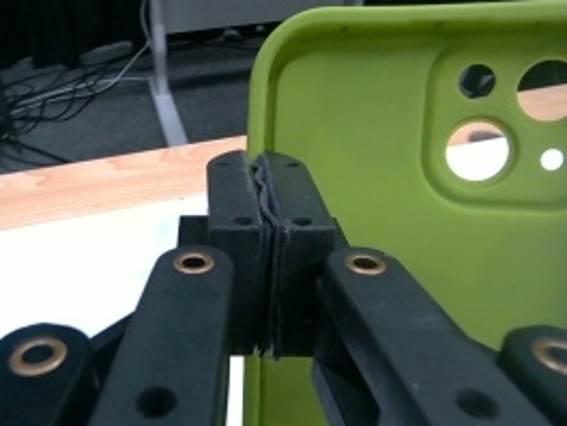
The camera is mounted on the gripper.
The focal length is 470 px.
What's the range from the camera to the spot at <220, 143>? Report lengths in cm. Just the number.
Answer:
49.5
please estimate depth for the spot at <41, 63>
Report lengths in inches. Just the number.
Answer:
72.6
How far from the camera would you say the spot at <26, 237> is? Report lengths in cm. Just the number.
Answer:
34.7
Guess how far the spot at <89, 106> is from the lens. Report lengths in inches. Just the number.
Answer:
66.7
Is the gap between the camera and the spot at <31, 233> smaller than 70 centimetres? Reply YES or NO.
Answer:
YES
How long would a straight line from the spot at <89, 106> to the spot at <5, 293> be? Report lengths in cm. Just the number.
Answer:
155.9
